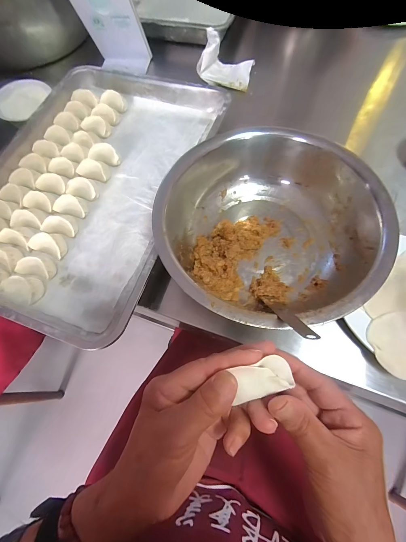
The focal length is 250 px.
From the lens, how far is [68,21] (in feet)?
1.896

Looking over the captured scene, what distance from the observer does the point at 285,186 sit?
0.410m

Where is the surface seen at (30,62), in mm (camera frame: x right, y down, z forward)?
(-392, -473, 576)

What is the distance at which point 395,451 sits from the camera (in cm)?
79.7

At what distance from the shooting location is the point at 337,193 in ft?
1.217

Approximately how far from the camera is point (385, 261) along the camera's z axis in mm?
278

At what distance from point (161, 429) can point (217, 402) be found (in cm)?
4.3

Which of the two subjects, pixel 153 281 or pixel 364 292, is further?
pixel 153 281

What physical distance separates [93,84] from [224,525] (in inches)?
28.70

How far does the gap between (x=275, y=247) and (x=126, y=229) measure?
0.236 meters

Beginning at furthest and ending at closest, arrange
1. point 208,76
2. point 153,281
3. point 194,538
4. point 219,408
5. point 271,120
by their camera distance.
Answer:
point 271,120
point 208,76
point 153,281
point 194,538
point 219,408

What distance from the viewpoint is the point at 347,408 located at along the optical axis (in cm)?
19.7

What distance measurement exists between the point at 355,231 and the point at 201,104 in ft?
1.217

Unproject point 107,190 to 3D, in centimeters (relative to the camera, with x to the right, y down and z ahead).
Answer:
(-16.6, -13.9, 44.1)

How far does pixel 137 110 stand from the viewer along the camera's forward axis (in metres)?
0.524

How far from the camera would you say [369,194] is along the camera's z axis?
12.51 inches

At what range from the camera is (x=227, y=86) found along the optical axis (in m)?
0.534

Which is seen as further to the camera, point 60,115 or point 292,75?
point 292,75

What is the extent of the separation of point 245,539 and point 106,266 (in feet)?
1.141

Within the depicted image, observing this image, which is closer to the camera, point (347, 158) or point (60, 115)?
point (347, 158)

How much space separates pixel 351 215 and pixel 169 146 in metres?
0.328

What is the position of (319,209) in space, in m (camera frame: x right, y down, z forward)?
(0.178, -0.094, 0.389)

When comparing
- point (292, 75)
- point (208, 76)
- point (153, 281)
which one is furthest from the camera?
point (292, 75)
